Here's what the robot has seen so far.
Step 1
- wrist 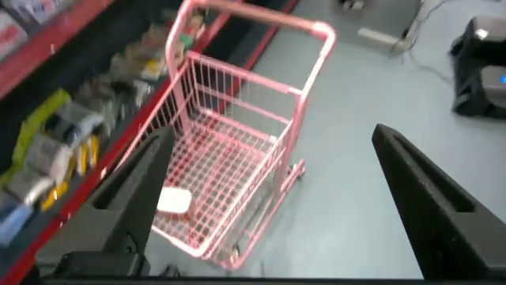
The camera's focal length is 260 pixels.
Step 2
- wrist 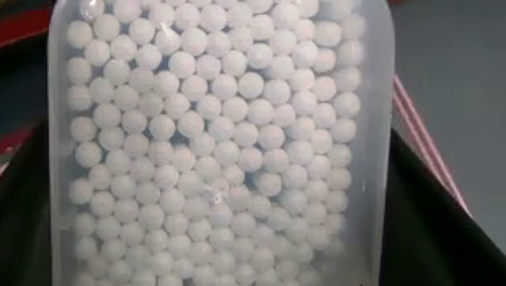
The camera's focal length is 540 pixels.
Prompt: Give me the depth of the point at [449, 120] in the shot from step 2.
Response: approx. 1.50 m

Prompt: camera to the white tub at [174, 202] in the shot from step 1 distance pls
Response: approx. 0.67 m

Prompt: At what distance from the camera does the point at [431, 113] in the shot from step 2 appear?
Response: approx. 1.48 m

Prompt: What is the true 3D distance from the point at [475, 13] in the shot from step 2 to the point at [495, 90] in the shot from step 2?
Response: approx. 0.21 m

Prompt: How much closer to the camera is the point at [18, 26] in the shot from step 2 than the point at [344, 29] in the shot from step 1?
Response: 1.06 m

